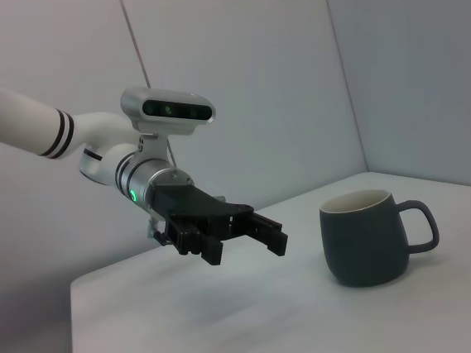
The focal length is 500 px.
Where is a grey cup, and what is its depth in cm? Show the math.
Location: (368, 236)
Opposite edges: (322, 246), (436, 225)
Span in the image = √((436 - 322)² + (246 - 225)²) = 116 px
Actual span ≈ 13.3 cm
Depth = focal length × actual span / span in the image = 500 × 13.3 / 116 = 57.3 cm
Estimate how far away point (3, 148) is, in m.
0.801
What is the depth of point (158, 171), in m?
0.537
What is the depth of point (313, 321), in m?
0.496
